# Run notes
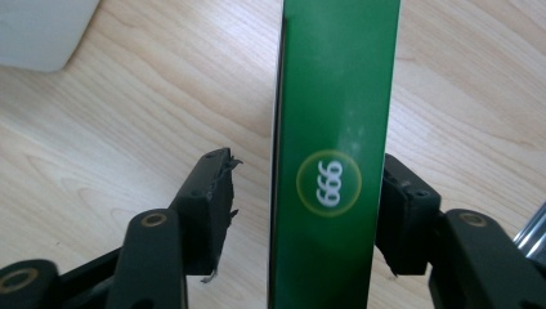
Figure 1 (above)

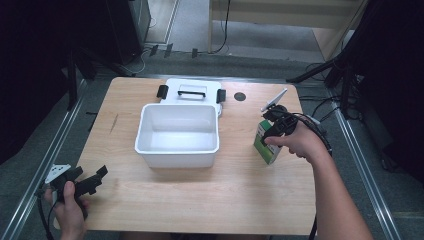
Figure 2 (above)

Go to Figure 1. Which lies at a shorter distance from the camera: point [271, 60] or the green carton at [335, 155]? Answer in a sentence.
Checking point [271, 60] against the green carton at [335, 155], the one with less depth is the green carton at [335, 155].
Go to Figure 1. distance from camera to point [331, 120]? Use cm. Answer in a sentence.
The picture puts point [331, 120] at a depth of 6.9 centimeters.
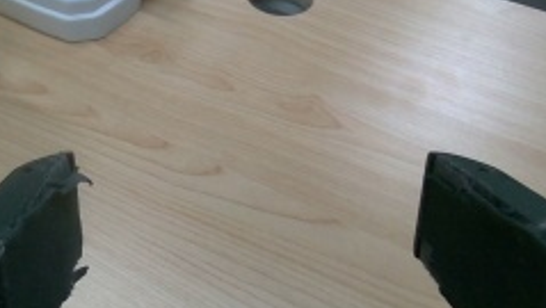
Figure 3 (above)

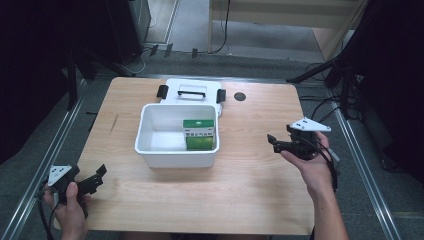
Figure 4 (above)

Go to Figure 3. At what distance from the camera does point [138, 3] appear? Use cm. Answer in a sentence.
The range from the camera to point [138, 3] is 33.3 centimeters.
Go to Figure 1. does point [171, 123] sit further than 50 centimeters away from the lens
no
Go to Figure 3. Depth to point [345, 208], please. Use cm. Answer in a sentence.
Relative to the camera, point [345, 208] sits at a depth of 25.8 centimeters.
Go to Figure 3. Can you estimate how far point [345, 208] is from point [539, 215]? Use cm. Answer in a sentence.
From point [539, 215] to point [345, 208] it is 18.3 centimeters.
